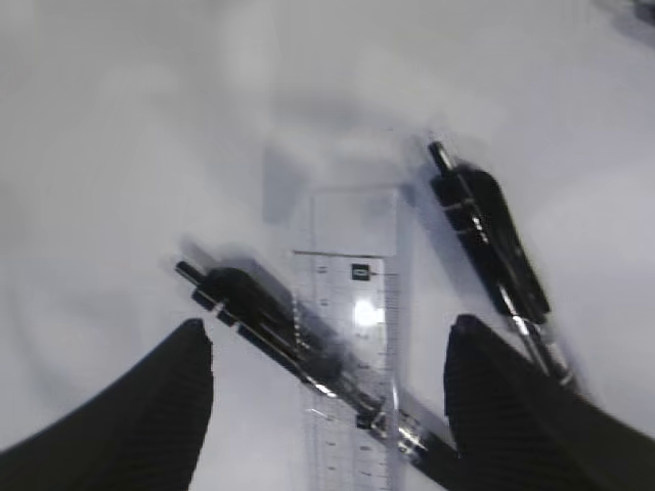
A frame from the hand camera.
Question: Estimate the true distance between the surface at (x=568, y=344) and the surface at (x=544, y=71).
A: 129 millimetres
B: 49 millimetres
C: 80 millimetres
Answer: C

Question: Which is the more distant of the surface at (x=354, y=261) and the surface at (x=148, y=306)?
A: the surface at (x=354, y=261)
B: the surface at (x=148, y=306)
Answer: B

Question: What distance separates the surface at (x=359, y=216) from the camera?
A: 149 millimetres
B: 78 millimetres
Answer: A

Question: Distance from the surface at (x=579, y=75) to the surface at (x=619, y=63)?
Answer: 10 millimetres

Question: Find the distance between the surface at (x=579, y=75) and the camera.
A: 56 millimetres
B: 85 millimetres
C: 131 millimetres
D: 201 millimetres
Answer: C

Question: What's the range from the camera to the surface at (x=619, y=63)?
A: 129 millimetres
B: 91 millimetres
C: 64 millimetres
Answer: A

